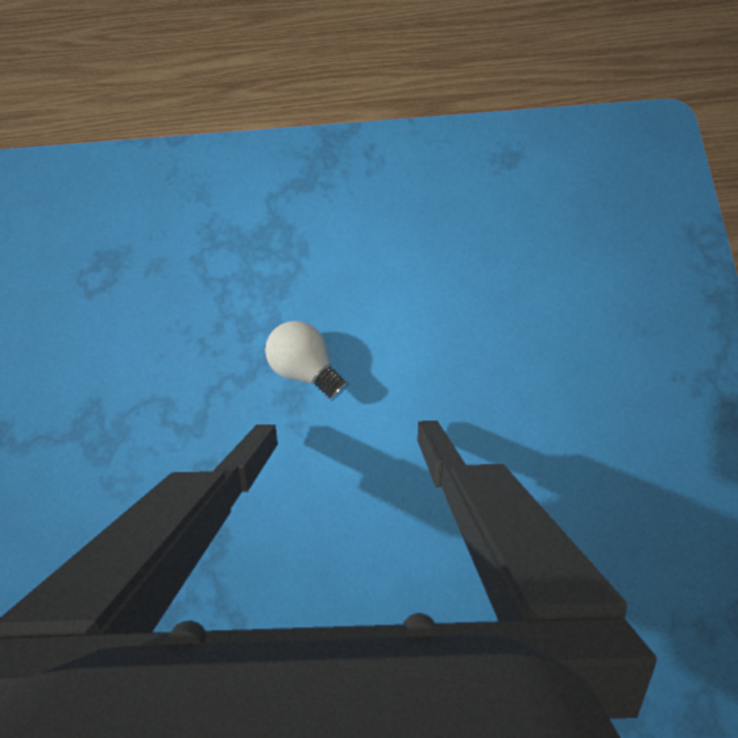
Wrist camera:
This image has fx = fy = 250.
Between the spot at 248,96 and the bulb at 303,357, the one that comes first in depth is the bulb at 303,357.
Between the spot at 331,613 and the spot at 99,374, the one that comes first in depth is the spot at 331,613.
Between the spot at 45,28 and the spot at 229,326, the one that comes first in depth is the spot at 229,326.
